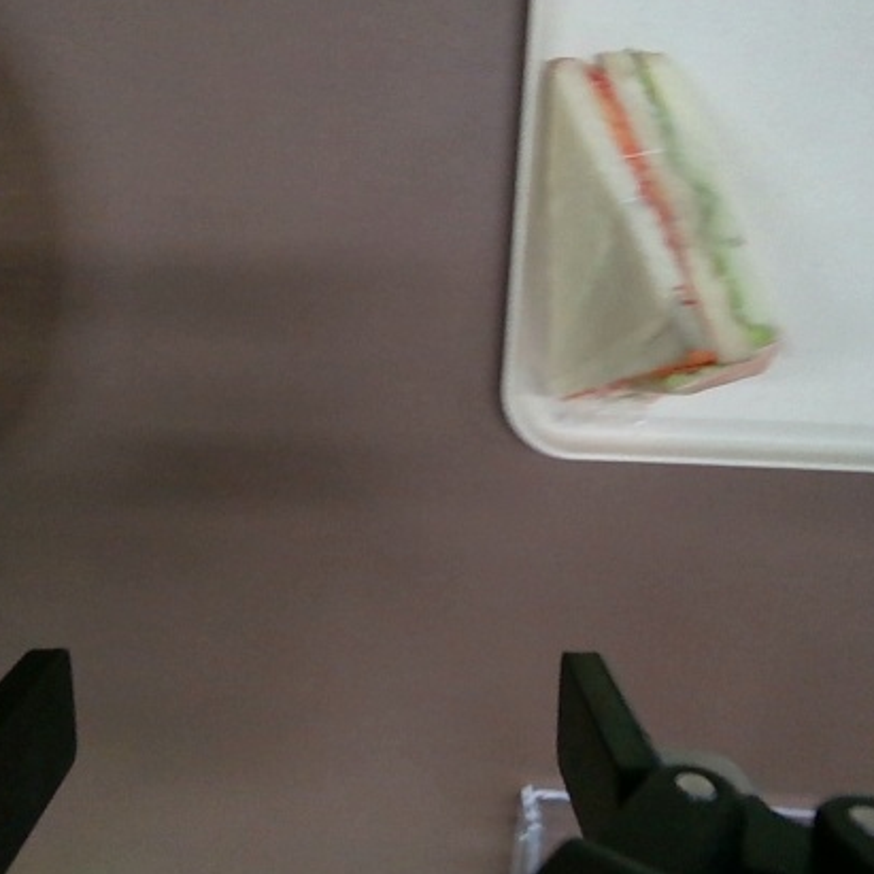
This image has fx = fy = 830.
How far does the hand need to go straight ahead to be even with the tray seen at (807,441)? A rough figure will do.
Approx. 22 centimeters.
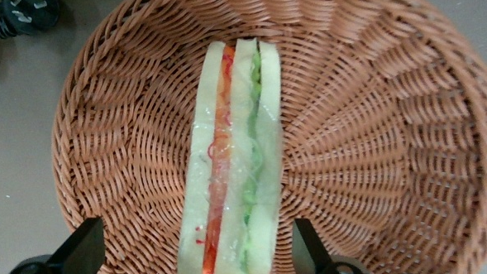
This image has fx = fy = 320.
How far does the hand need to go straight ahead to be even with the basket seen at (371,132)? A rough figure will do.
Approx. 7 centimeters.
